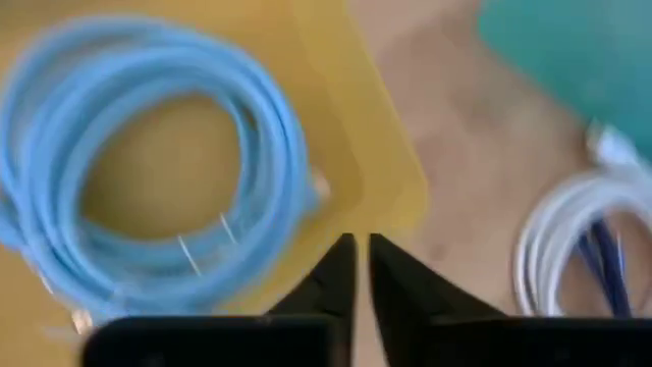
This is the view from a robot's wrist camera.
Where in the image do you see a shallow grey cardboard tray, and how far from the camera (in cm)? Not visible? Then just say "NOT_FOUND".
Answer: NOT_FOUND
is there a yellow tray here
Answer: Yep
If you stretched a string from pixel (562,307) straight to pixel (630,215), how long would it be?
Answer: Approx. 8.4 centimeters
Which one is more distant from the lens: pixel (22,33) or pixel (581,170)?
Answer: Pixel (581,170)
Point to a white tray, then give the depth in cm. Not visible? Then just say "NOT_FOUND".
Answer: NOT_FOUND
